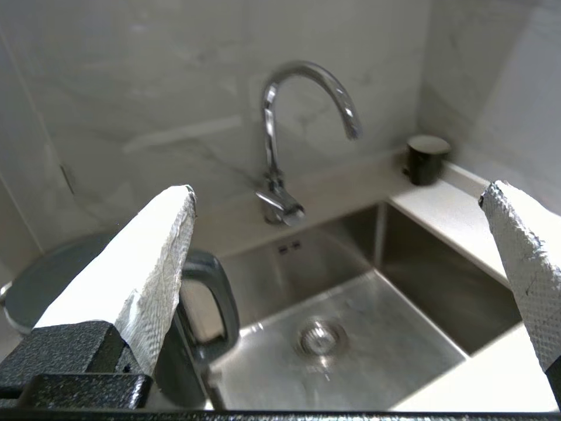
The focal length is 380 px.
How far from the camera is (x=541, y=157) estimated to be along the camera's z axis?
677 millimetres

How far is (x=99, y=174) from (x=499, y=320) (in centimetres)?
74.1

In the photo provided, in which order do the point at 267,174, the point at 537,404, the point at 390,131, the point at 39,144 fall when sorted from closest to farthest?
the point at 537,404
the point at 39,144
the point at 267,174
the point at 390,131

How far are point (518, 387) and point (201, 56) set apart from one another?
670 mm

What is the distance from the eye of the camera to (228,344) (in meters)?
0.42

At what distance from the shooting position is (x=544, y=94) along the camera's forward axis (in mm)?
639

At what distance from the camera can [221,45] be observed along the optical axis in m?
0.64

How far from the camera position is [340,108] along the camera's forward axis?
57.2 cm

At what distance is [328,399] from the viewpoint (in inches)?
27.55

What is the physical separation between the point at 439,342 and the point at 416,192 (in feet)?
1.09

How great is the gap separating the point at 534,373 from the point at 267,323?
0.53 m

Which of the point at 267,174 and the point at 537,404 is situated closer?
the point at 537,404

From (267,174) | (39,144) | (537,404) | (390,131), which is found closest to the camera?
(537,404)

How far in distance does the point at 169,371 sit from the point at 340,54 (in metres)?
0.64

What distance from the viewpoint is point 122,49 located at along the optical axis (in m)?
0.58

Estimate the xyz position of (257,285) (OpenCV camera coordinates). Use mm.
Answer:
(-48, 158, 803)

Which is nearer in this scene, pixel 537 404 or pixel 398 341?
pixel 537 404

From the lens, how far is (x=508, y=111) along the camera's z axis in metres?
0.71

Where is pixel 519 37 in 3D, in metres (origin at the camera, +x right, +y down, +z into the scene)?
(0.427, -0.310, 0.648)

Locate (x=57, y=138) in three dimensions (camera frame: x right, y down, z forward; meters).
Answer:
(-0.339, -0.110, 0.599)

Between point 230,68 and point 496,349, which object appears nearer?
point 496,349

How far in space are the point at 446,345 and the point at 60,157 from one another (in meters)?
0.80

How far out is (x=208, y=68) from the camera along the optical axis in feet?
2.14
